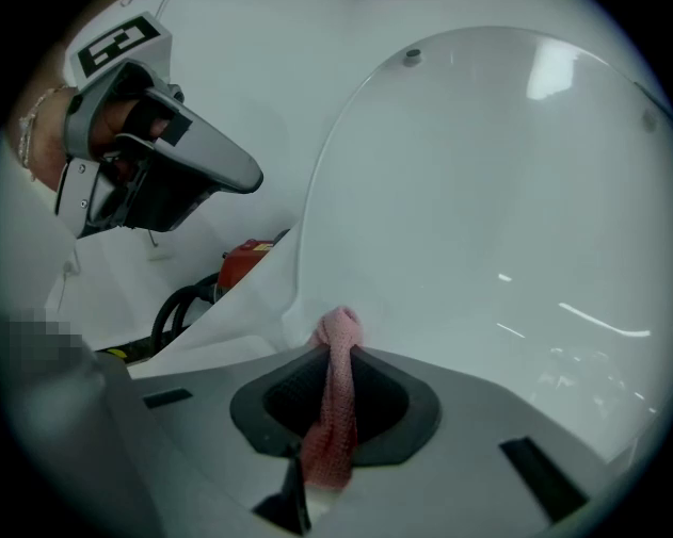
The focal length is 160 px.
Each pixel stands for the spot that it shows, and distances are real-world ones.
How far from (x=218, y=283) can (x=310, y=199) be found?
0.344 metres

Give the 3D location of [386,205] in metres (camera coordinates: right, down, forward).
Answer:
(0.035, -0.045, 0.107)

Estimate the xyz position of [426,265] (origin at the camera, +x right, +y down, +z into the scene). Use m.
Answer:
(0.057, -0.002, 0.095)

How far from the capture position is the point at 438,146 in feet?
0.280

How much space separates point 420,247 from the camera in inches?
3.80

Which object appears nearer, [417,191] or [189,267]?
[417,191]

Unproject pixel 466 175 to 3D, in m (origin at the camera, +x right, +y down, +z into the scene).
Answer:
(0.084, -0.061, 0.078)

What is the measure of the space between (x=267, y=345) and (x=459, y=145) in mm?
212

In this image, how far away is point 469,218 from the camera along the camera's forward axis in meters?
0.080

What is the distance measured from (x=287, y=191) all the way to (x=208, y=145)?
2.015ft

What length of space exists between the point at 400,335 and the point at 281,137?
71.9 centimetres

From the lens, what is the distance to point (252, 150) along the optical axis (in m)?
0.452

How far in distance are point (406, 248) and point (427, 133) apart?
0.295ft

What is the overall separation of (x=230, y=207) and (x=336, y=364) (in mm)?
602

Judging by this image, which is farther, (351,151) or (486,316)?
(351,151)

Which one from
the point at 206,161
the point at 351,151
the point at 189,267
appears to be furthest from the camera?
the point at 189,267

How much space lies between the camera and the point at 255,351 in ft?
0.377

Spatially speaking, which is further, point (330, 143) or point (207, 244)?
point (207, 244)

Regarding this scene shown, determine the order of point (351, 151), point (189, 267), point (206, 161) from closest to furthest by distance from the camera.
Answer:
point (206, 161), point (351, 151), point (189, 267)

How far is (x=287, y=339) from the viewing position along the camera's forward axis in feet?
0.420

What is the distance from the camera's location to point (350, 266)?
12.1 cm

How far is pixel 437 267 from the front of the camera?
91mm

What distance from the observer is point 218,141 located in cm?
7.2
